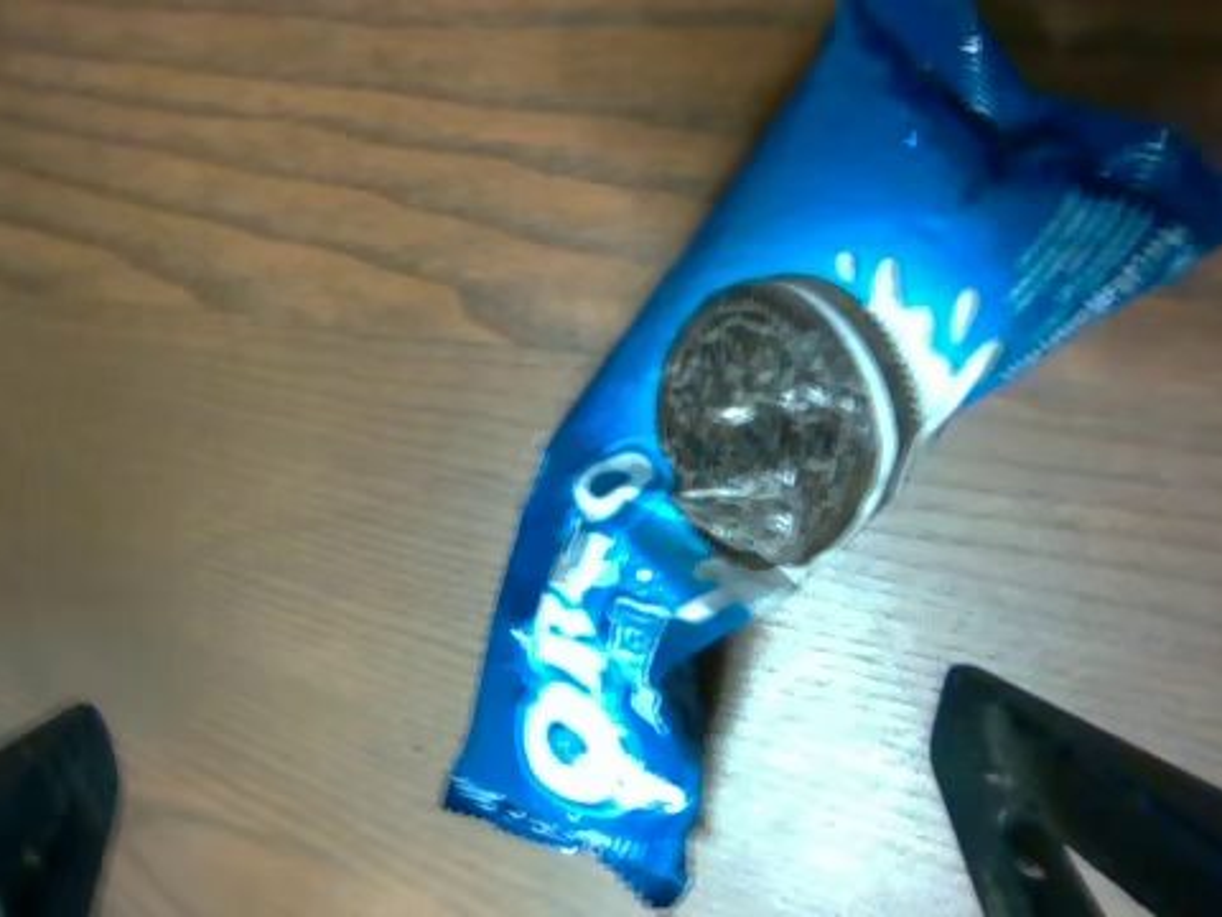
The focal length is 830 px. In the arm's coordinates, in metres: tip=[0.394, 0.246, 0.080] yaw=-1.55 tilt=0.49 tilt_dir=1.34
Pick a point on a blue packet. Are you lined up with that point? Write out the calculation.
Blue packet: at (953, 215)
Spot straight below the gripper: (650, 575)
Error right in the picture ≈ 0.037 m
Error up in the picture ≈ 0.060 m
Picture right, in the arm's axes = (cos(yaw), sin(yaw)) = (cos(-1.55), sin(-1.55)) = (0.021, -1.000)
Picture up, in the arm's axes = (-sin(yaw), cos(yaw)) = (1.000, 0.021)
Move = error right * picture right + error up * picture up = 0.037 * (0.021, -1.000) + 0.060 * (1.000, 0.021) = (0.061, -0.036) m
Target = tip + move = (0.394, 0.246) + (0.061, -0.036) = (0.455, 0.210) m
Length of the move = sqrt(0.061^2 + (-0.036)^2) = 0.071 m
Lined up (within 0.02 m)? 0.071 >= 0.02, so no
